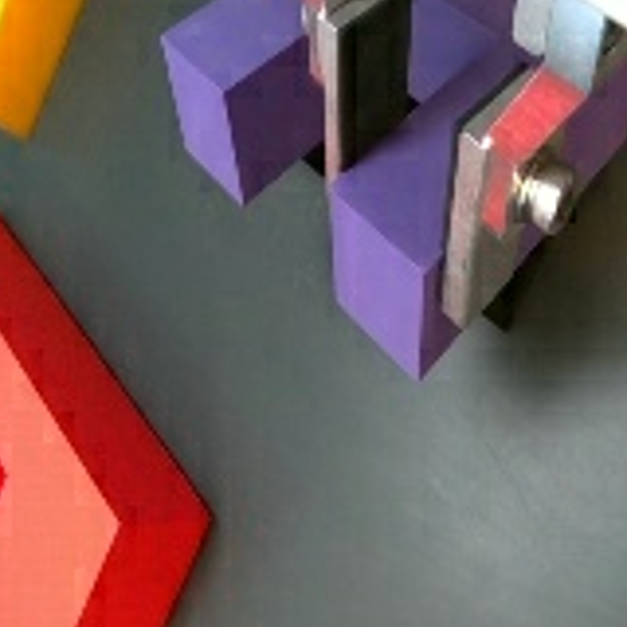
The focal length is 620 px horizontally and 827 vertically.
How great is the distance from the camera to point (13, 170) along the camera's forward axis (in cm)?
39.2

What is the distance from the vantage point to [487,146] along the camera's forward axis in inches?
4.36

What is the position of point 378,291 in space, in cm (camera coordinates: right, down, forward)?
(1.6, -0.4, 15.3)

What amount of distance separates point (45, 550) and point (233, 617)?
0.08 metres

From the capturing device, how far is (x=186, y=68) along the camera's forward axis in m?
0.19

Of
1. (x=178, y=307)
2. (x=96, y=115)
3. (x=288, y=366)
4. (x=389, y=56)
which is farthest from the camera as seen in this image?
(x=96, y=115)

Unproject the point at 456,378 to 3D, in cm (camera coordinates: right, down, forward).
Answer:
(5.3, 1.8, 22.1)

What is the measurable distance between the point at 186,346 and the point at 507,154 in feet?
0.69

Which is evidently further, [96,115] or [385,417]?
[96,115]

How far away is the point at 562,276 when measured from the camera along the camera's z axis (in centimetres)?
20.6

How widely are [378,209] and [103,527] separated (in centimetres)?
14.7

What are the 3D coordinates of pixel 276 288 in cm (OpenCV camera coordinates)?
(-1.6, -0.8, 27.2)

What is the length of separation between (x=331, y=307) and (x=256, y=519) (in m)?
0.07

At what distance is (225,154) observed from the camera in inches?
7.58

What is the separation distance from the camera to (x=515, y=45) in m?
0.18

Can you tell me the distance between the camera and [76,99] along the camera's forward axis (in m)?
0.37

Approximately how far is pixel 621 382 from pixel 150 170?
0.24 metres

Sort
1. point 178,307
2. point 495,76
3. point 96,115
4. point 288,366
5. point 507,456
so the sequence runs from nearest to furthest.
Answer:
1. point 495,76
2. point 507,456
3. point 288,366
4. point 178,307
5. point 96,115

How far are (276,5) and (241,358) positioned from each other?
121 mm

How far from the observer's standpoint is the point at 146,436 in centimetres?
28.8

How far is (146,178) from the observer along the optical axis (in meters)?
0.33

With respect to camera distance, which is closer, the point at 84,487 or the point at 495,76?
the point at 495,76

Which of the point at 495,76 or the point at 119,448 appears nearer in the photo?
the point at 495,76
